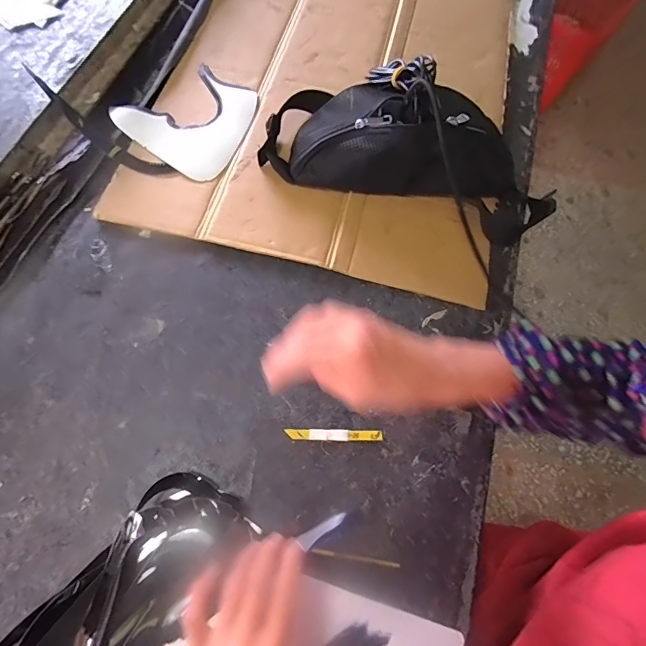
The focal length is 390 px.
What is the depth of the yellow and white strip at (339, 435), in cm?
39.2
